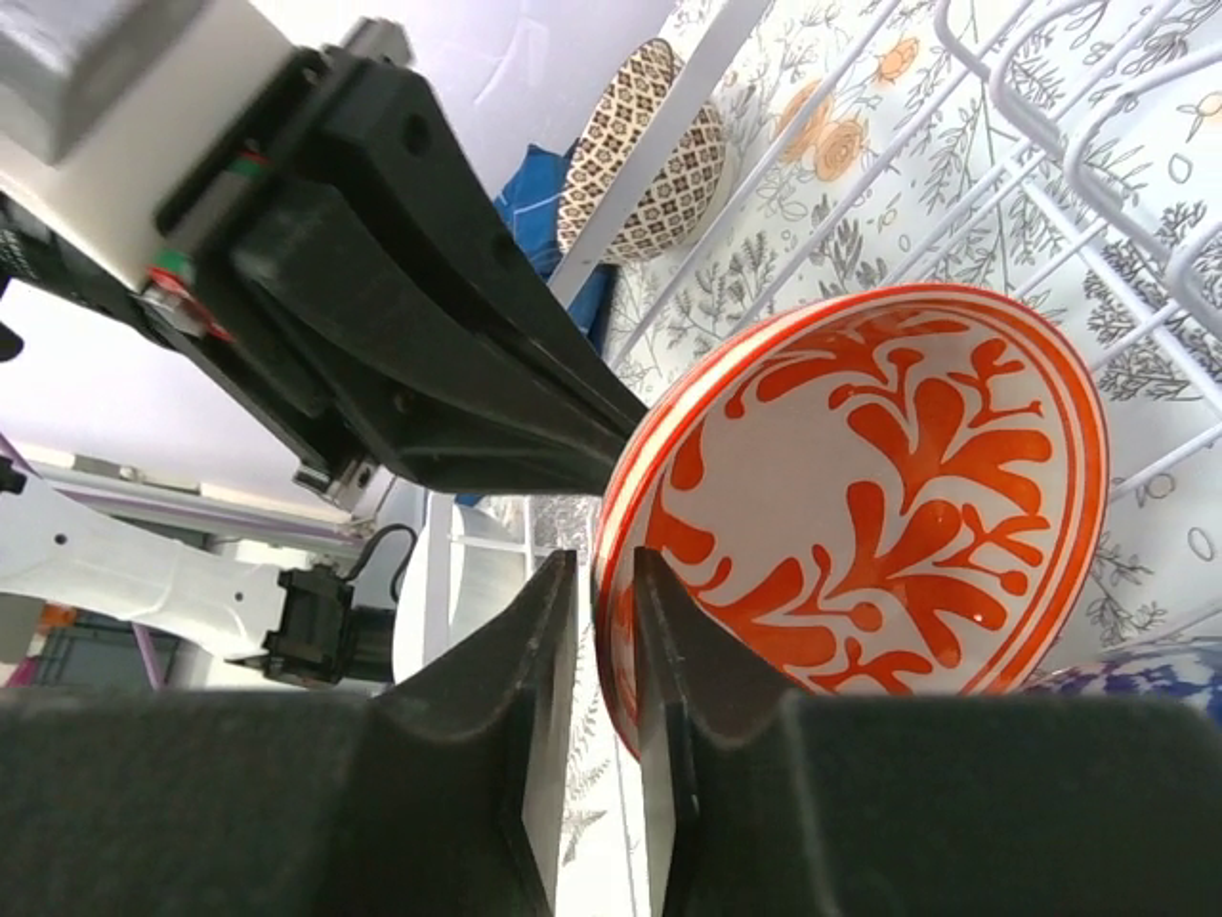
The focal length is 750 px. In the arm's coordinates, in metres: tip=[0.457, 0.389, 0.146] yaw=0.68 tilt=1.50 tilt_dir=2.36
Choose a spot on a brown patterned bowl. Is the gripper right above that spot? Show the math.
Brown patterned bowl: at (673, 209)
Spot straight below the gripper: (804, 617)
Gap right in the picture ~ -0.070 m
Gap up in the picture ~ 0.237 m
Picture right, in the arm's axes = (cos(yaw), sin(yaw)) = (cos(0.68), sin(0.68)) = (0.778, 0.629)
Picture up, in the arm's axes = (-sin(yaw), cos(yaw)) = (-0.629, 0.778)
Move = gap right * picture right + gap up * picture up = -0.070 * (0.778, 0.629) + 0.237 * (-0.629, 0.778) = (-0.204, 0.140) m
Target = tip + move = (0.457, 0.389) + (-0.204, 0.140) = (0.253, 0.529) m
Length of the move = sqrt((-0.204)**2 + 0.140**2) = 0.247 m
Lined up (within 0.02 m)? 0.247 >= 0.02, so no
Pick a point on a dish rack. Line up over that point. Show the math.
Dish rack: at (1058, 134)
Spot straight below the gripper: (804, 617)
Gap right in the picture ~ 0.073 m
Gap up in the picture ~ 0.143 m
Picture right, in the arm's axes = (cos(yaw), sin(yaw)) = (cos(0.68), sin(0.68)) = (0.778, 0.629)
Picture up, in the arm's axes = (-sin(yaw), cos(yaw)) = (-0.629, 0.778)
Move = gap right * picture right + gap up * picture up = 0.073 * (0.778, 0.629) + 0.143 * (-0.629, 0.778) = (-0.033, 0.157) m
Target = tip + move = (0.457, 0.389) + (-0.033, 0.157) = (0.424, 0.546) m
Length of the move = sqrt((-0.033)**2 + 0.157**2) = 0.160 m
Lined up already (within 0.02 m)? 0.160 >= 0.02, so no
